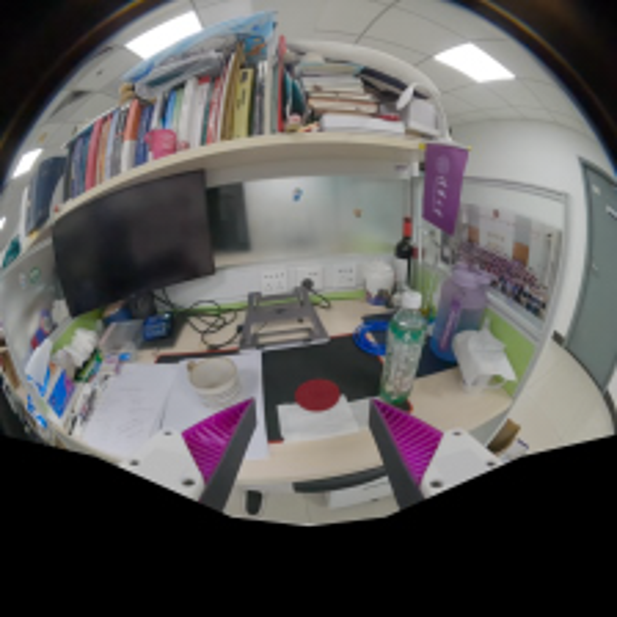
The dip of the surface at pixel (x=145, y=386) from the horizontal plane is 1°.
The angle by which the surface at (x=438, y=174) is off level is 90°.
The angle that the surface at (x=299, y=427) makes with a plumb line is 90°.
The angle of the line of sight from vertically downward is 62°.
